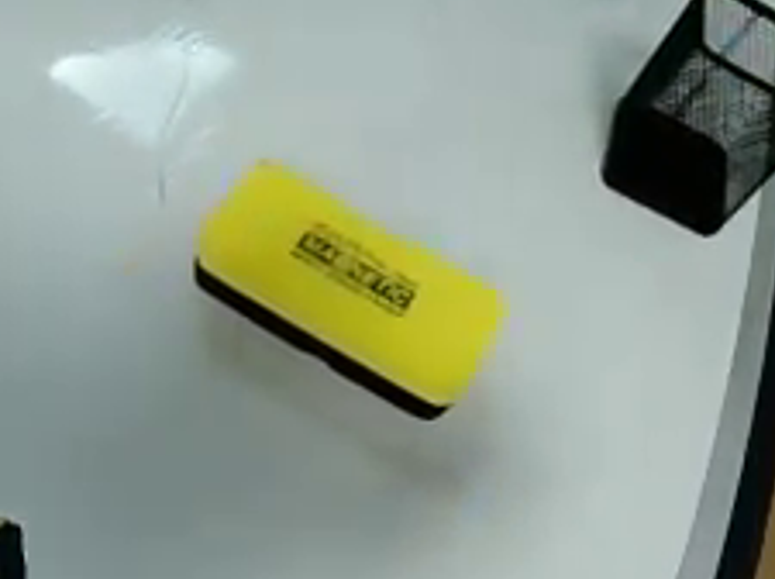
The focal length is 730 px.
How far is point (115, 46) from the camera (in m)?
0.318
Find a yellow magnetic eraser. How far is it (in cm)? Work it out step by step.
Position in the image: (294, 260)
Opposite edges: (214, 214), (477, 365)
Apparent size = √((477 − 214)² + (365 − 214)²) = 303 px
Real size ≈ 10.8 cm
Depth = focal length × real size / apparent size = 730 × 10.8 / 303 = 26.0 cm
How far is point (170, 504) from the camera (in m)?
0.215
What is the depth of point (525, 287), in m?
0.310
